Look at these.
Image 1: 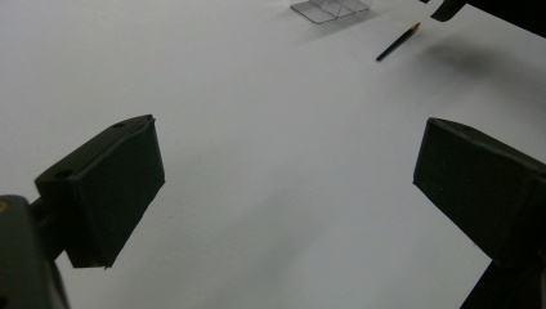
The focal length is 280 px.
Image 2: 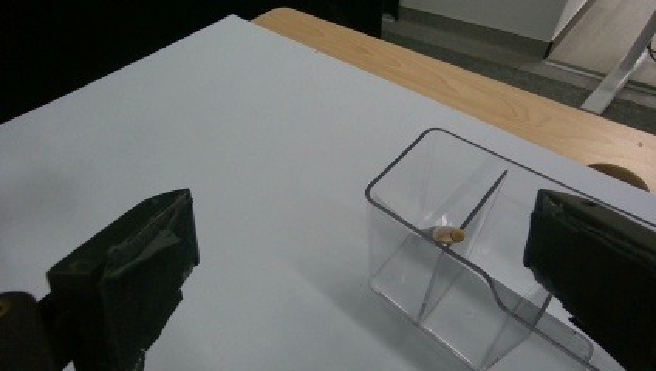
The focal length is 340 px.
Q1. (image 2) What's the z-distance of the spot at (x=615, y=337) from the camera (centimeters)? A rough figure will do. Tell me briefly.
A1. Looks like 7 cm.

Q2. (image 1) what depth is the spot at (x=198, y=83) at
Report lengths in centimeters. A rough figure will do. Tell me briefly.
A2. Around 27 cm.

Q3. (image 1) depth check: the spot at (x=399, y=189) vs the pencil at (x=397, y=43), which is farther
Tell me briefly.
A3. The pencil at (x=397, y=43) is further.

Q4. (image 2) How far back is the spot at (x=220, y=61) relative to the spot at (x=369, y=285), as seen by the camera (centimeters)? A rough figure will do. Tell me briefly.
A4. Just about 21 cm.

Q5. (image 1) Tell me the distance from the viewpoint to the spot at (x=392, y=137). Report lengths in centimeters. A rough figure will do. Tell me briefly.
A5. Looks like 27 cm.

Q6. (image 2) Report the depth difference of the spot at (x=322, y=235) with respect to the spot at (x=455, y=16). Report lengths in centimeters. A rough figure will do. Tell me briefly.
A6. My estimate is -132 cm.

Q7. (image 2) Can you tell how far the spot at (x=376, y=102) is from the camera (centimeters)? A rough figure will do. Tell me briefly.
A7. 36 cm from the camera.

